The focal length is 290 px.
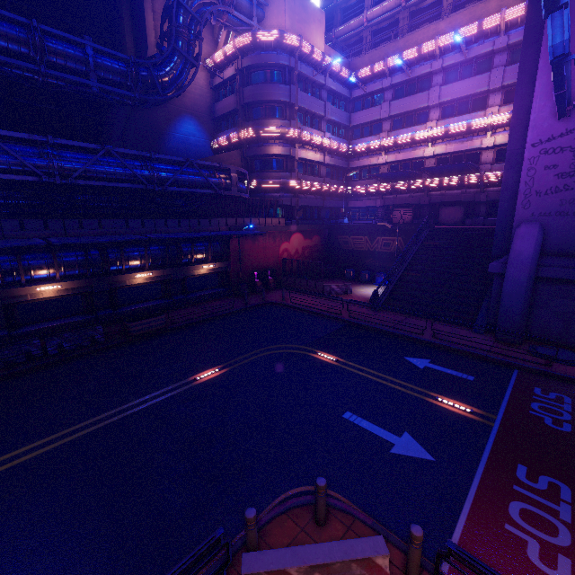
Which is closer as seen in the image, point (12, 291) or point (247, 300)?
point (12, 291)

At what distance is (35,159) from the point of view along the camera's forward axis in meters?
14.2

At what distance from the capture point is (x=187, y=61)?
22.8 m

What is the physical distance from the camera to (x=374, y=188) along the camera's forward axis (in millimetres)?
33281

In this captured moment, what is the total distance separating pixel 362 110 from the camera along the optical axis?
33250mm

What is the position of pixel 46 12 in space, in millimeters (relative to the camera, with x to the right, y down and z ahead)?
(-26535, -30291, 31625)

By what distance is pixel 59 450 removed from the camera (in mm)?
8555

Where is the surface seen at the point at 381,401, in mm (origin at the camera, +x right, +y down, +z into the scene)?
(3490, 4225, 10688)

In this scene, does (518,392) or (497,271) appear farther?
(497,271)

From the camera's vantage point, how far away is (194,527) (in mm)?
6336

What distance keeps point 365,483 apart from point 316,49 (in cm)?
3501

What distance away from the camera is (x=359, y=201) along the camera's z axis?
35406mm

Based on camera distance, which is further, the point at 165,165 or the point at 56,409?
the point at 165,165

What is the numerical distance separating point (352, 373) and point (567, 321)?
11.4 m

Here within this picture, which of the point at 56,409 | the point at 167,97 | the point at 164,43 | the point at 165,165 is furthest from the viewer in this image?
the point at 164,43

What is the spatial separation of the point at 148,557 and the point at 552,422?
1211 centimetres

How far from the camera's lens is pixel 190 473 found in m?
7.70

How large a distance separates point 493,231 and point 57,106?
149ft

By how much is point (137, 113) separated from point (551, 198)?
31.4 metres

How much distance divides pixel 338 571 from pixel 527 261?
15756 millimetres

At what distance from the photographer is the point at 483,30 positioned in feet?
80.6

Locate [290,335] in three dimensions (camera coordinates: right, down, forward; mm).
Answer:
(185, 2832, 16938)

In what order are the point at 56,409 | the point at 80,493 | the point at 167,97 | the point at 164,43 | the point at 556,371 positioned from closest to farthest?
the point at 80,493 < the point at 56,409 < the point at 556,371 < the point at 167,97 < the point at 164,43
